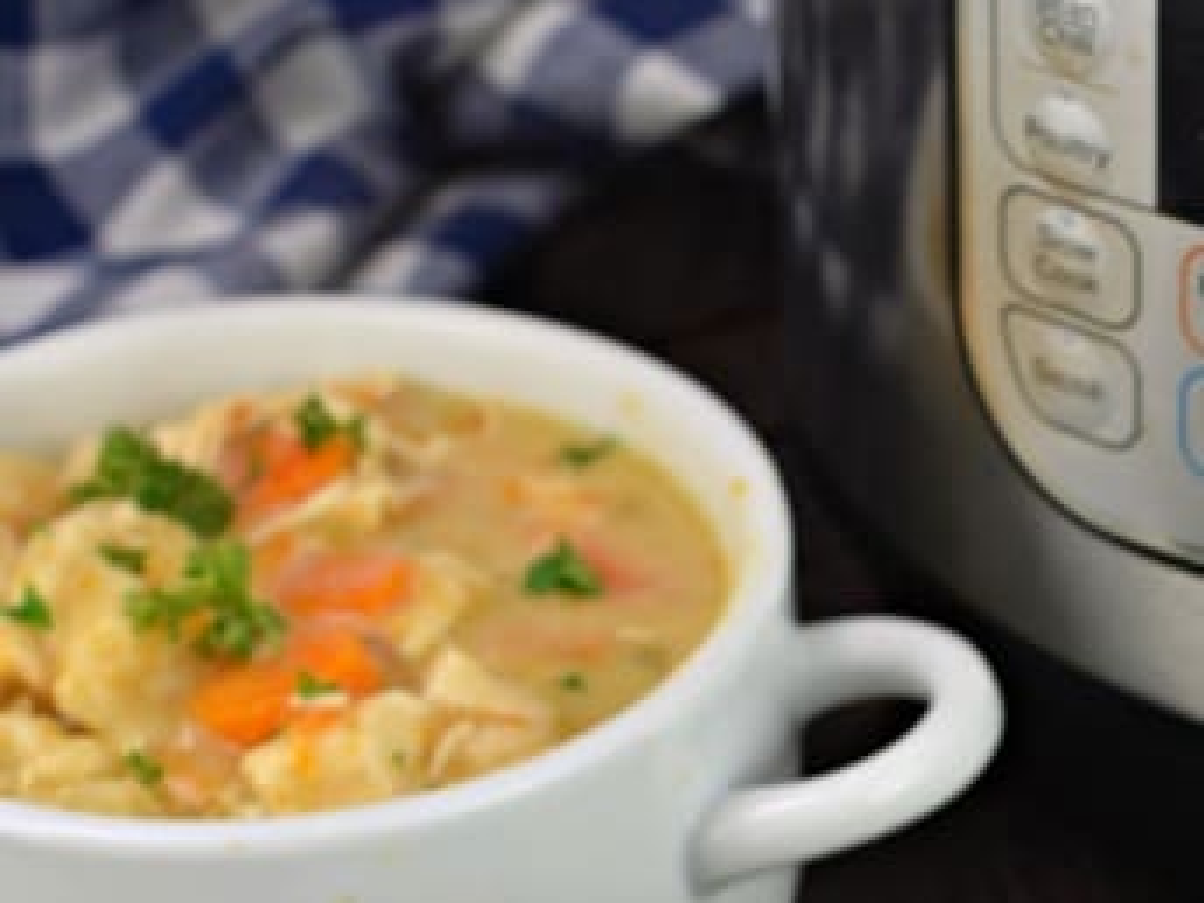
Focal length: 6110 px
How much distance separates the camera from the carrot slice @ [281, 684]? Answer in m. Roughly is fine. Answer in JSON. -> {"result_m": 0.73}
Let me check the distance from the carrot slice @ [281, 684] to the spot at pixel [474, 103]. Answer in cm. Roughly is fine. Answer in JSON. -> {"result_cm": 19}
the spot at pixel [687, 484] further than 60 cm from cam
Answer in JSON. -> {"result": true}
